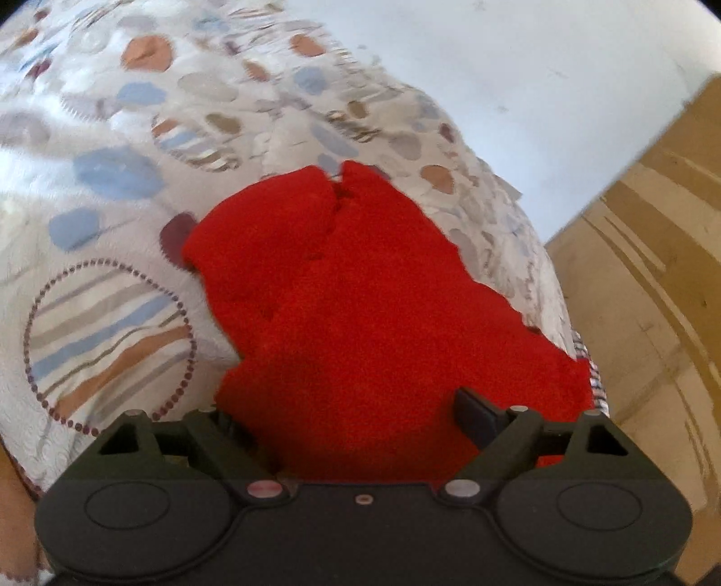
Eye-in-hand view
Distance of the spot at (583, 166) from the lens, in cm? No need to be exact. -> Around 119 centimeters.
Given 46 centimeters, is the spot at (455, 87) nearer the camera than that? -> No
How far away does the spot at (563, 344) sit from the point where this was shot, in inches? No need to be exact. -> Looks like 20 inches.
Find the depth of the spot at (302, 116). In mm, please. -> Roughly 364 millimeters from the viewpoint.
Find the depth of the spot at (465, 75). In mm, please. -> It's 1075 millimeters away.
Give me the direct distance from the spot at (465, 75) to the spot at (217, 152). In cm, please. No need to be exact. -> 129 centimeters
